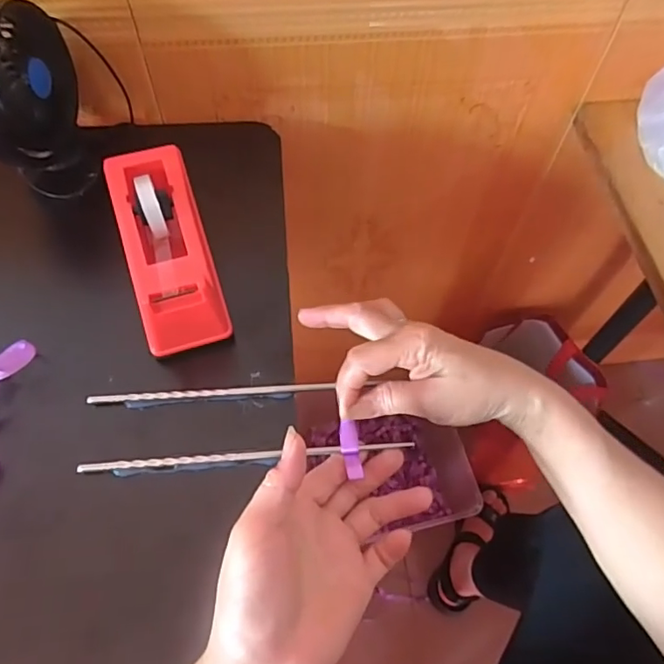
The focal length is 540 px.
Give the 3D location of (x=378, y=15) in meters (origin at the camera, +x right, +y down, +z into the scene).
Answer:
(0.043, -0.289, 0.491)

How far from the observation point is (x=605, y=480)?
13.10 inches

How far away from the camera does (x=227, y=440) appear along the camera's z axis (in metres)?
0.369

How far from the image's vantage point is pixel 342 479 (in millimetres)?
355

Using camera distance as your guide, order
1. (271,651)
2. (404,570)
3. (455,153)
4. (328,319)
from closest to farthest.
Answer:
(271,651) → (328,319) → (455,153) → (404,570)

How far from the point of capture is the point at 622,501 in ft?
1.079

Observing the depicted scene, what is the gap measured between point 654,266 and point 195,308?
408 mm

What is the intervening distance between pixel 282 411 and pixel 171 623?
14.6cm

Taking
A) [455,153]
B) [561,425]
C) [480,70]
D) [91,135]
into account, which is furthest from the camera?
[455,153]

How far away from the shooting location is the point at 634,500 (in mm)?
326

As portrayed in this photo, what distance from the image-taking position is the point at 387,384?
1.214 feet

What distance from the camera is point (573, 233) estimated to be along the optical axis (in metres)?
0.821

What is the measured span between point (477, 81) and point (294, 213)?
27.0 centimetres

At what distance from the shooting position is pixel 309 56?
0.516m

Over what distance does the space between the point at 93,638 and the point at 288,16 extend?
0.500 meters

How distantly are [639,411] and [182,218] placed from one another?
1.205 meters

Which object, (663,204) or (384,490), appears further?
(384,490)

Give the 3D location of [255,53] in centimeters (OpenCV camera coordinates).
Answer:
(-7.2, -26.3, 50.8)

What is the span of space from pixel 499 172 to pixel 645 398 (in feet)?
2.682

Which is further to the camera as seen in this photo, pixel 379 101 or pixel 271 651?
pixel 379 101

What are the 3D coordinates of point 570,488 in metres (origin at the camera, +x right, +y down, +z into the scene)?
(0.156, 0.103, 0.353)

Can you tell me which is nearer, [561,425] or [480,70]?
[561,425]

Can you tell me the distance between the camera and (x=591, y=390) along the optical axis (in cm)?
94.8
